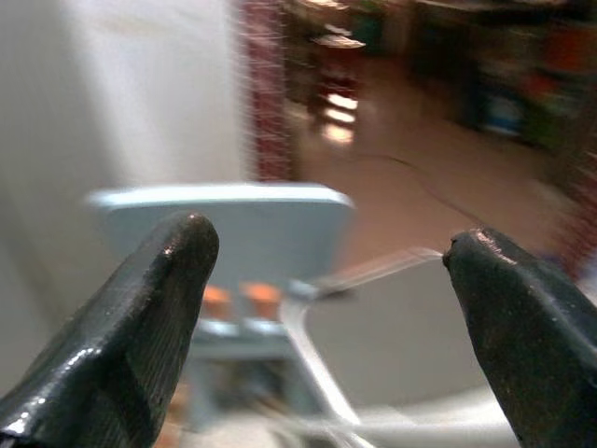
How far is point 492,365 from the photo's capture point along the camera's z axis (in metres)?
0.079

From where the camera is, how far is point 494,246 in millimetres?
82

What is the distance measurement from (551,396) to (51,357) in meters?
0.081

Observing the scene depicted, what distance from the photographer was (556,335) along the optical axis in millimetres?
61

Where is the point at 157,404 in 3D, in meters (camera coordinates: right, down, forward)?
(-0.025, 0.033, 0.068)

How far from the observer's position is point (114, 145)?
0.775 metres

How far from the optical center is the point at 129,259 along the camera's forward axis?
0.072 m

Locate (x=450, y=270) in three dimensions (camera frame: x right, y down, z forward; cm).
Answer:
(4.1, 1.3, 9.9)

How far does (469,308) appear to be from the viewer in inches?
3.49

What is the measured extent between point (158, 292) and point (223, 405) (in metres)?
0.907

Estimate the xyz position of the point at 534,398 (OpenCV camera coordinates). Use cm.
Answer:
(4.3, 3.2, 6.7)

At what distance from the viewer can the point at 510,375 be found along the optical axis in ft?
0.241

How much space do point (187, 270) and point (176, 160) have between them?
919mm

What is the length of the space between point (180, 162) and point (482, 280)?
0.939 meters

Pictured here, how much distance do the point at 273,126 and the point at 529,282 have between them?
831 millimetres

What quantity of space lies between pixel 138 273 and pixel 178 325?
0.050 feet

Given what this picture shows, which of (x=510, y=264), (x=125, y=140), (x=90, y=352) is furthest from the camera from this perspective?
(x=125, y=140)

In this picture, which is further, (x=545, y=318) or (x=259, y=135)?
(x=259, y=135)

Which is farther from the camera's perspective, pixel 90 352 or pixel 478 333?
pixel 478 333

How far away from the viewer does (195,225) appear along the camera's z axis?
89 mm

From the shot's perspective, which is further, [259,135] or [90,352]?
[259,135]

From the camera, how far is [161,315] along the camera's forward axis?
67mm

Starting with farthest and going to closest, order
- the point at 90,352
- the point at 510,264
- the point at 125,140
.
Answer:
the point at 125,140
the point at 510,264
the point at 90,352
